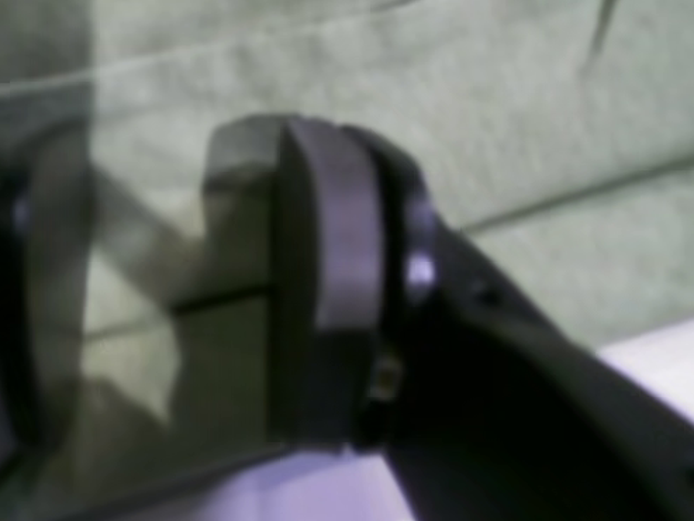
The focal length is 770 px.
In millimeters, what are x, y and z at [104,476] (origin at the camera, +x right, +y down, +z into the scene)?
(-38, 34, 117)

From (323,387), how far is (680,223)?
0.251ft

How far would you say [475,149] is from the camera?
13.0cm

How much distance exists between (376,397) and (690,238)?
7.2 centimetres

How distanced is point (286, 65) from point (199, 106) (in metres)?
0.016

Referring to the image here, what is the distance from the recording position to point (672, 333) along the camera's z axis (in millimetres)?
139

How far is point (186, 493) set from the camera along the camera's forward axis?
12.1cm

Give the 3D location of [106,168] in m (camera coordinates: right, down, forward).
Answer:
(-0.038, -0.014, 0.115)

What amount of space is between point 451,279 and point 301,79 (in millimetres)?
52

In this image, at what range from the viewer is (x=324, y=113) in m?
0.126

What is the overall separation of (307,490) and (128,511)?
29 millimetres

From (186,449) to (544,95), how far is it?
8.2cm

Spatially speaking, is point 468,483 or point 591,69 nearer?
point 468,483

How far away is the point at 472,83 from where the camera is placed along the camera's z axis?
0.427 feet

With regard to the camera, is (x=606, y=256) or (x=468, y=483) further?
(x=606, y=256)

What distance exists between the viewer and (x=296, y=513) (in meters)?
0.126

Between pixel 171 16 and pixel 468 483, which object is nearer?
pixel 468 483

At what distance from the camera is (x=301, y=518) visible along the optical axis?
0.126m

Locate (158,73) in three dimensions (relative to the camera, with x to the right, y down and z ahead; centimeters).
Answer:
(-3.1, -3.0, 12.0)

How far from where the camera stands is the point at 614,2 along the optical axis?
0.444ft

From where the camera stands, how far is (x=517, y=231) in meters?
0.134
